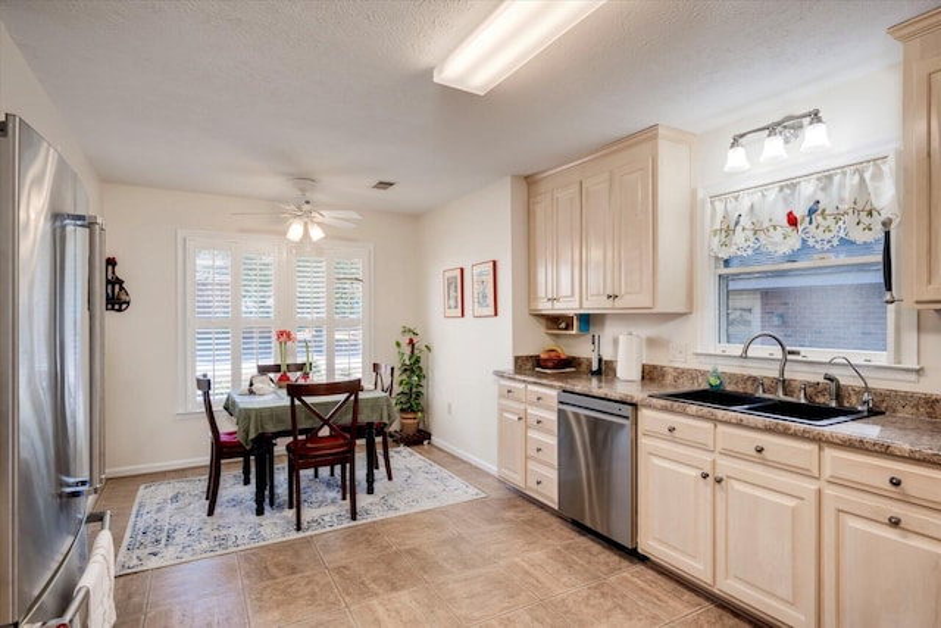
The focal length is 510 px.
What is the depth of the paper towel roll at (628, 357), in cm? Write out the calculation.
Endpoints: (631, 333), (628, 381)
Real size ≈ 33.2 cm
Apparent size = √((631 - 628)² + (381 - 333)²) = 48 px
Depth = focal length × real size / apparent size = 510 × 33.2 / 48 = 352.8 cm
